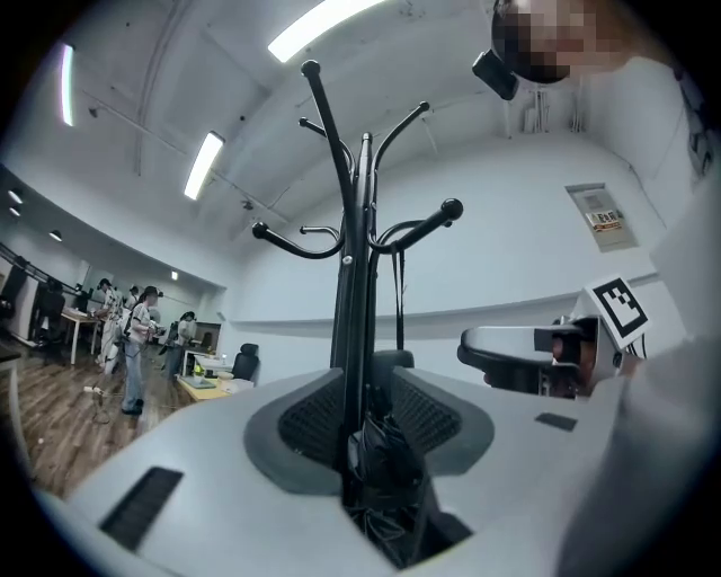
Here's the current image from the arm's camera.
**Check if the pole seen at (358,248) is closer to camera than the surface at (506,196).**
Yes

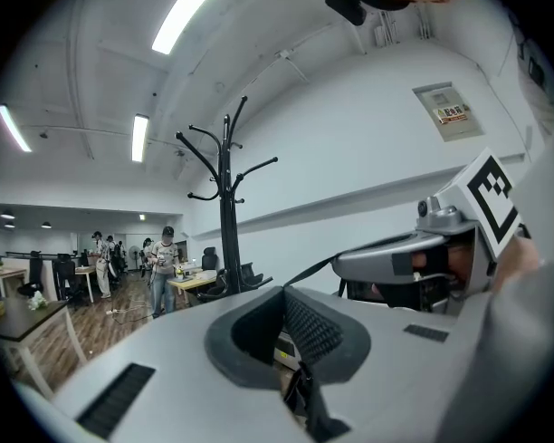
**Check if the stand seen at (229,216) is closer to camera than the surface at (310,187).**
Yes

